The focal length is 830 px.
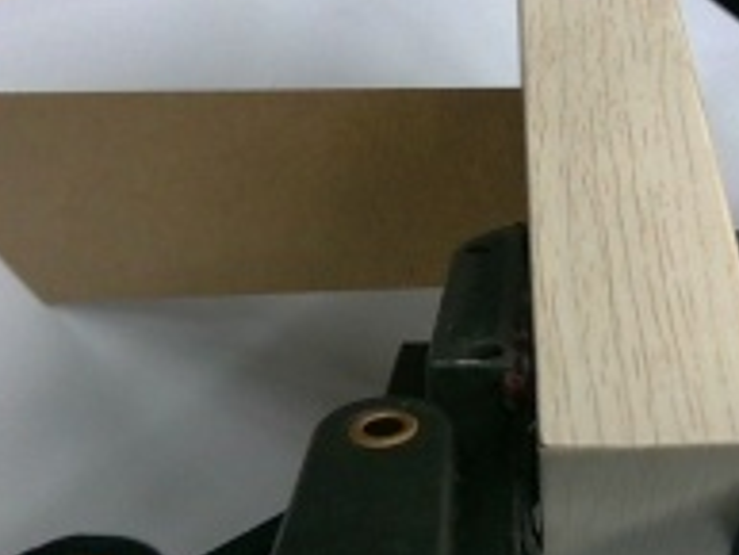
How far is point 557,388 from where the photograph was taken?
0.220ft

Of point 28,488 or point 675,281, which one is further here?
point 28,488

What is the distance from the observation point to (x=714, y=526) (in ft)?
0.237

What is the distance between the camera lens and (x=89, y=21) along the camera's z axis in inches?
13.85

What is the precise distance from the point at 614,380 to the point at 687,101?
3.8 cm

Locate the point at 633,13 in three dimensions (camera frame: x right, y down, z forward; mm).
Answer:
(33, -33, 100)

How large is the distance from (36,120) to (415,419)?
8.41 inches

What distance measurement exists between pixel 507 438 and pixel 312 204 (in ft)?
0.570

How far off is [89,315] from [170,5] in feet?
0.522

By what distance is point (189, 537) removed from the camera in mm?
237

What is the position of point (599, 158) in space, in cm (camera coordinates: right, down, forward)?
(2.4, -1.2, 8.3)

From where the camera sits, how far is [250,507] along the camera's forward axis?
246 mm

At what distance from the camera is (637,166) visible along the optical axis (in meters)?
0.082

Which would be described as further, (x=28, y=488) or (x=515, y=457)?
(x=28, y=488)

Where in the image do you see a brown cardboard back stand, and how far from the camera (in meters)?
[243, 189], 0.250 meters

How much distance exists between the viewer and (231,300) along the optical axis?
0.287m

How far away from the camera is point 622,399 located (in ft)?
0.215

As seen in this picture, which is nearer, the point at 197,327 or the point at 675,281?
the point at 675,281
